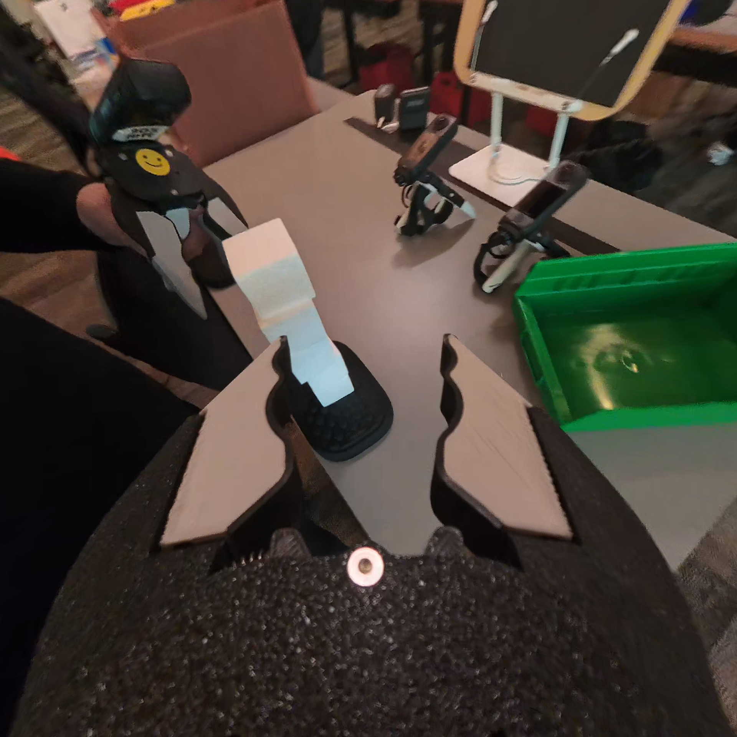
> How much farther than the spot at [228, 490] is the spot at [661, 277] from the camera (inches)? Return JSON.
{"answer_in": 14.1}
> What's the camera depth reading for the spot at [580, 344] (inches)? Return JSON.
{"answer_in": 17.8}
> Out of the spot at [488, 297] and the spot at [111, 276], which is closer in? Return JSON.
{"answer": "spot at [111, 276]"}
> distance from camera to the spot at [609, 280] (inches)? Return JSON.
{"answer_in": 16.8}
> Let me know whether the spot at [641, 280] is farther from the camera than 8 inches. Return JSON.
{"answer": true}
